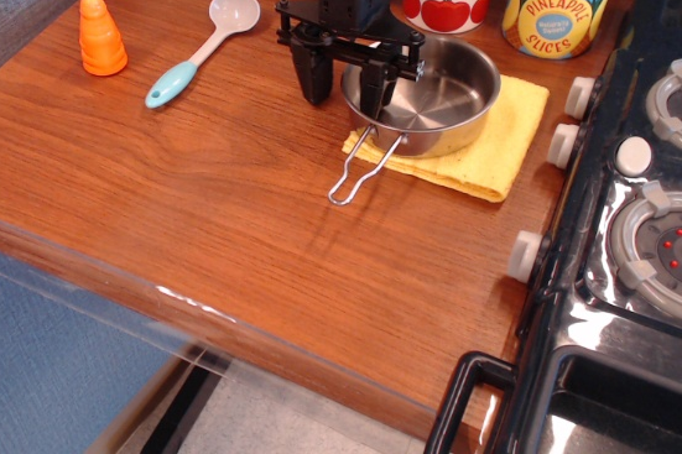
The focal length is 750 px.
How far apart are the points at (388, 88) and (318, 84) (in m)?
0.048
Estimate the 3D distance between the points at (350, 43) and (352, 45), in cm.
0.2
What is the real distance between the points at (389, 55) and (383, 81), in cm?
1.6
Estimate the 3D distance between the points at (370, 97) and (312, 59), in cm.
4.6
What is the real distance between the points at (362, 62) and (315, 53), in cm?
3.4
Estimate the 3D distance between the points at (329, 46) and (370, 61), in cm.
3.4
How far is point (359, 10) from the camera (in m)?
0.445
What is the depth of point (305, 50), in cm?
48.0
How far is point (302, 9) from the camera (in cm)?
47.7
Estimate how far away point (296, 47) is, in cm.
48.3
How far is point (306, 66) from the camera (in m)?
0.488
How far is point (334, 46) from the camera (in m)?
0.478
